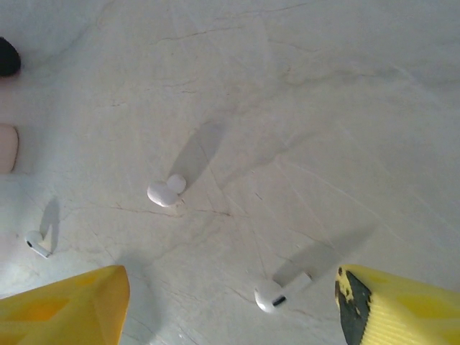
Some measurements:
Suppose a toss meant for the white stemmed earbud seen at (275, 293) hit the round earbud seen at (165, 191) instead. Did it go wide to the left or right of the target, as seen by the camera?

left

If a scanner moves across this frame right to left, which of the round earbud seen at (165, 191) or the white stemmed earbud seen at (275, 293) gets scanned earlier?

the white stemmed earbud

